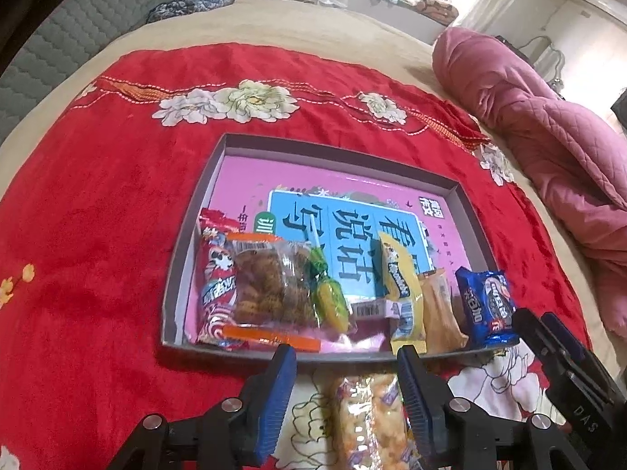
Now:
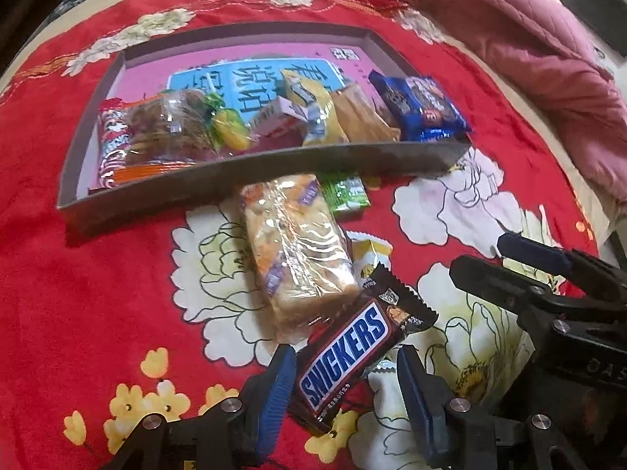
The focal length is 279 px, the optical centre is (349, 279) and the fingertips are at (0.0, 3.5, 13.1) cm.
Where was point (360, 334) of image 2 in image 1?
out of view
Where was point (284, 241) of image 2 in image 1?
[367, 432]
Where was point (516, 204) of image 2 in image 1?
[537, 385]
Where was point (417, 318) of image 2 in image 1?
out of view
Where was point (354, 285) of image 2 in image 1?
[407, 469]
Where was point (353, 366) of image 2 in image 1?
out of view
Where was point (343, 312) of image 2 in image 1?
out of view
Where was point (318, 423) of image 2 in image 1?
out of view
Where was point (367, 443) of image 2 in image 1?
out of view
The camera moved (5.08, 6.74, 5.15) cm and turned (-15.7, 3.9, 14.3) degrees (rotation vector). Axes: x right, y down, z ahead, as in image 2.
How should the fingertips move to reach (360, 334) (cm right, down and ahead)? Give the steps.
Match in image 1: out of view, so can't triangulate
Depth ~ 12.5 cm
Right of the camera = (x - centre x) * depth / focal length = (360 - 349) * 12.5 / 279 = 0.5 cm
Down from the camera = (y - centre y) * depth / focal length = (334 - 279) * 12.5 / 279 = 2.5 cm
Offset = (right, down, depth) - fingertips = (0.5, 2.5, 12.5) - (0.0, 3.5, 13.1) = (0.5, -1.0, -0.6) cm
Between the fingers? maybe
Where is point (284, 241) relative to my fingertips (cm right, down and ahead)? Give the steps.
Match in image 1: (367, 432)
Lens distortion: too large to triangulate
Depth ~ 13.5 cm
Right of the camera = (x - centre x) * depth / focal length = (284 - 349) * 13.5 / 279 = -3.1 cm
Down from the camera = (y - centre y) * depth / focal length = (241 - 279) * 13.5 / 279 = -1.8 cm
Offset = (right, down, depth) - fingertips = (-3.1, -1.8, 13.5) - (0.0, 3.5, 13.1) = (-3.1, -5.3, 0.4) cm
Between the fingers? no
